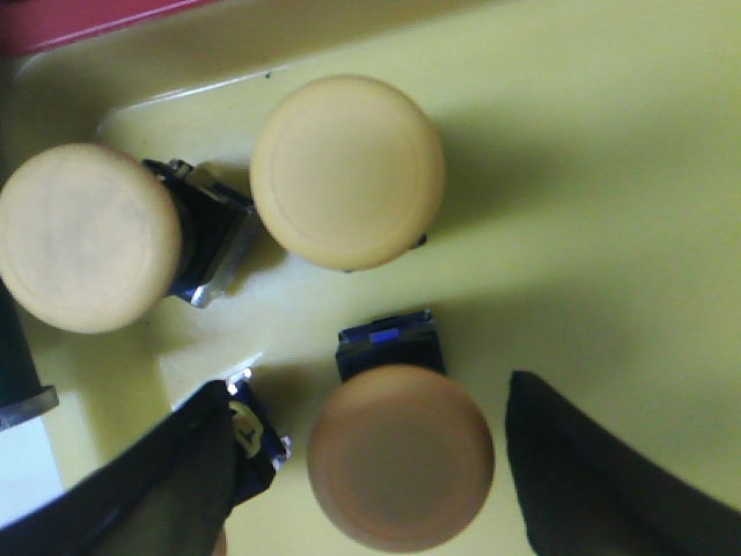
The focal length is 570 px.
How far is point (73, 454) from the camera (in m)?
0.169
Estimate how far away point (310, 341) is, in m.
0.194
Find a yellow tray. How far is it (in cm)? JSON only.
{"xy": [580, 261], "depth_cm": 18.9}
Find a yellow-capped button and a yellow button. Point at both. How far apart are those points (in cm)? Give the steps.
Yellow-capped button: at (402, 451), depth ~ 11.6 cm
Yellow button: at (349, 167), depth ~ 11.3 cm
Offset across the image ~ 5.8 cm
Depth offset = 11.6 - 11.3 = 0.3 cm
Straight-line distance = sqrt(offset across the image**2 + depth offset**2) = sqrt(5.8**2 + 0.3**2) = 5.8 cm
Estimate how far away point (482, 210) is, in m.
0.189
